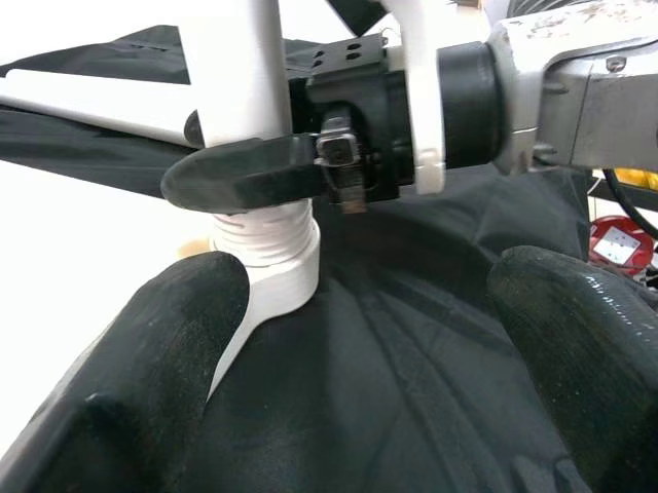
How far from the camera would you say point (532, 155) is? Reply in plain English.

Point (532, 155) is at a depth of 145 mm.

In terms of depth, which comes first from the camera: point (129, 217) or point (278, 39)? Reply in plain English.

Looking at point (129, 217) and point (278, 39), what sits nearer the lens is point (278, 39).

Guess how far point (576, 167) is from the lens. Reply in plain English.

From the viewpoint of this photo, point (576, 167) is 145 mm away.

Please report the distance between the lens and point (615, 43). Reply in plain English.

By my estimate, point (615, 43) is 125 mm from the camera.

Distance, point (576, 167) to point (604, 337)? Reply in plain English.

The estimated distance from point (604, 337) to point (576, 167) is 102 mm.

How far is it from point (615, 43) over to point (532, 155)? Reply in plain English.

The straight-line distance between point (615, 43) and point (532, 155) is 40 mm.

